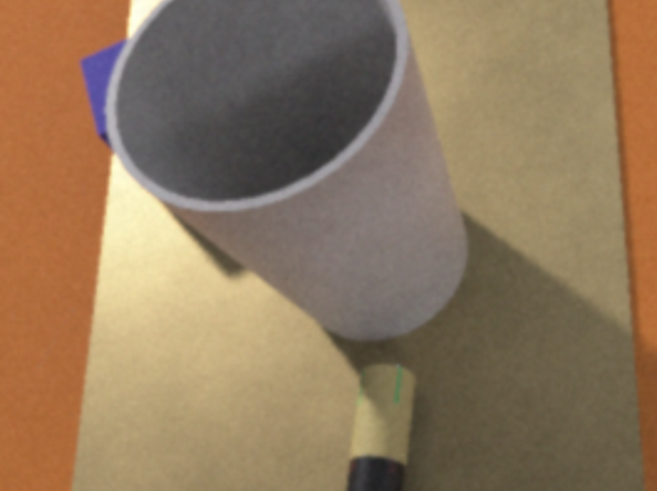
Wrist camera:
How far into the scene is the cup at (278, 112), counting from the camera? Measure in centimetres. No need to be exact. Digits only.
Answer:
45
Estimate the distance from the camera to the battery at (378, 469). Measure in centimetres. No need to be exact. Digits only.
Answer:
42
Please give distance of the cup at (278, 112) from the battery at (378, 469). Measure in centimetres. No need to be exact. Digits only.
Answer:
12
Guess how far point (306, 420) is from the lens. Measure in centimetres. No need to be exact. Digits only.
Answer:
46
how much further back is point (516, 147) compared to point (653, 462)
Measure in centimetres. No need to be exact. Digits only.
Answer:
7
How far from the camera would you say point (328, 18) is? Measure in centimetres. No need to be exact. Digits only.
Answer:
42
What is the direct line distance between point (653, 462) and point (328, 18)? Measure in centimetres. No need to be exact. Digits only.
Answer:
17
